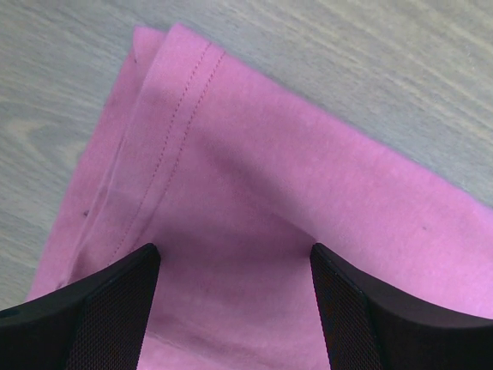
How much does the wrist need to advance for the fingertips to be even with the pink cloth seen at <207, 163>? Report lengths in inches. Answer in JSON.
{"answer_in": 1.0}
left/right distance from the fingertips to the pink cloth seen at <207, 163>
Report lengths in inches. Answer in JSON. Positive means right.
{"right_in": -0.4}
